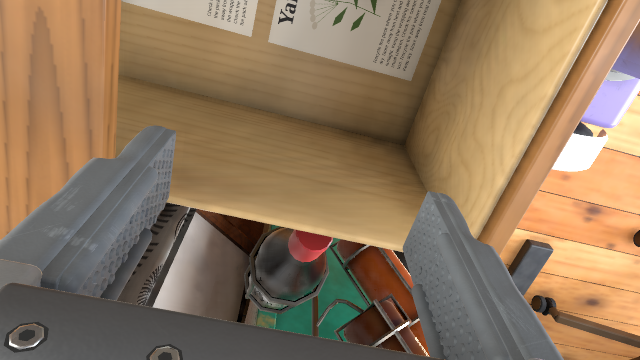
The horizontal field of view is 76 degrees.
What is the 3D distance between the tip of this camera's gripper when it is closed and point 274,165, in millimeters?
178

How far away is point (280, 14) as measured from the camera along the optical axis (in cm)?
38.6

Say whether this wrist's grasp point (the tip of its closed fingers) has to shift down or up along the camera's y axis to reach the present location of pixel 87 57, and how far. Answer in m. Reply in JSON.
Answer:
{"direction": "up", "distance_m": 0.060}

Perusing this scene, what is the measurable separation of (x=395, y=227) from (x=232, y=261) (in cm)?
78.3

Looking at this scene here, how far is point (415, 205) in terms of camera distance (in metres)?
0.333

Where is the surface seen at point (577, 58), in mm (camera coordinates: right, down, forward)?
(138, -65, 220)

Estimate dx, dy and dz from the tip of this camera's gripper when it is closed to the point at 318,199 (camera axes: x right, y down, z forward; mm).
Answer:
(7, 9, 147)

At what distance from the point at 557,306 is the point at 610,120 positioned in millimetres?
939

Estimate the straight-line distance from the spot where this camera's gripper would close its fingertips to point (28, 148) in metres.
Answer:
0.146

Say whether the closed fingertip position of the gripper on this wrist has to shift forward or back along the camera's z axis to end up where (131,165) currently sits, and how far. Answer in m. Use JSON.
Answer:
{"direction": "back", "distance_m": 0.041}

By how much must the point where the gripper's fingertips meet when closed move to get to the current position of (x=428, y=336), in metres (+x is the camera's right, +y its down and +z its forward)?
(0.040, 0.041, -0.032)

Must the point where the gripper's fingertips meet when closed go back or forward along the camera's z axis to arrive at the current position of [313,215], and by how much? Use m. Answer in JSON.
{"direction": "forward", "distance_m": 0.126}

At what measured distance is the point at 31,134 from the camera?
0.199 metres

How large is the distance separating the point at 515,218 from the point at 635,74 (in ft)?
1.467

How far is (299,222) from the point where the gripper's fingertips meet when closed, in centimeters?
11.7

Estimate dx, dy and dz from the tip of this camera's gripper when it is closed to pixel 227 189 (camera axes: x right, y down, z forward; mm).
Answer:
(-55, 1, 126)

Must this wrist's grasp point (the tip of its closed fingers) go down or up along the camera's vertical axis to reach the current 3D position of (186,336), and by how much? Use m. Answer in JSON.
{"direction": "down", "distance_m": 0.018}

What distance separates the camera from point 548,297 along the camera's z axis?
1349 millimetres

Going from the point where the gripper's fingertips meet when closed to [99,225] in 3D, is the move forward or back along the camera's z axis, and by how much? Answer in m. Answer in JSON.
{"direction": "back", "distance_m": 0.063}

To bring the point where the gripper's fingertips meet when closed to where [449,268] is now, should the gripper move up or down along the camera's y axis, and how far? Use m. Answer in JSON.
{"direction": "down", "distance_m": 0.020}
